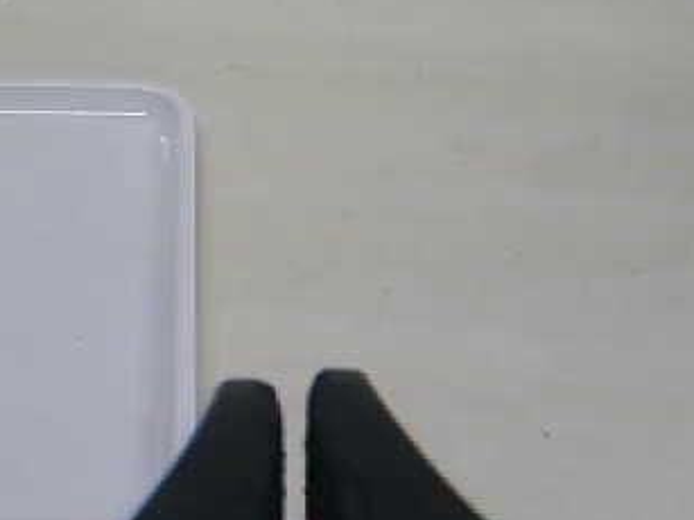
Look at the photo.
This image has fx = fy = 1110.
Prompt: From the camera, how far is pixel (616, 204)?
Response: Approximately 483 mm

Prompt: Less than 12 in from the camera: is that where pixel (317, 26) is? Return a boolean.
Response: False

